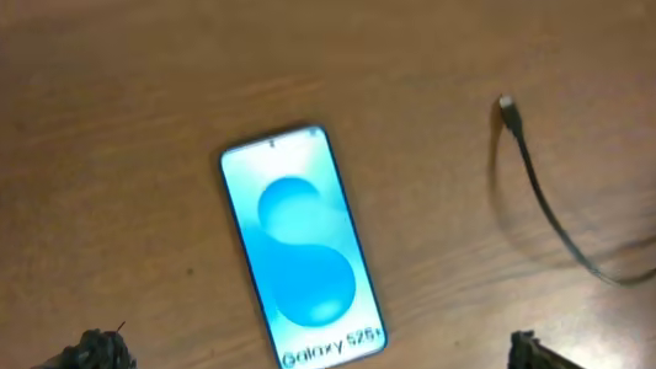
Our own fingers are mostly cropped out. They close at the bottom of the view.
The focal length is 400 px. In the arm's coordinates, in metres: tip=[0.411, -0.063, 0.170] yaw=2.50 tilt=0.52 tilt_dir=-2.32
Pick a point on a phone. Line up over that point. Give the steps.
Phone: pixel (291, 208)
Where the gripper would land: (307, 281)
Error right in the picture ≈ -0.012 m
Error up in the picture ≈ 0.048 m
Picture right, in the arm's axes = (cos(yaw), sin(yaw)) = (cos(2.50), sin(2.50)) = (-0.801, 0.598)
Picture up, in the arm's axes = (-sin(yaw), cos(yaw)) = (-0.598, -0.801)
Move = error right × picture right + error up × picture up = -0.012 × (-0.801, 0.598) + 0.048 × (-0.598, -0.801) = (-0.019, -0.046) m
Goal = tip + move = (0.411, -0.063) + (-0.019, -0.046) = (0.392, -0.109) m
Length of the move = √((-0.019)² + (-0.046)²) = 0.050 m
Lined up to begin with (within 0.02 m)? 0.050 ≥ 0.02, so no
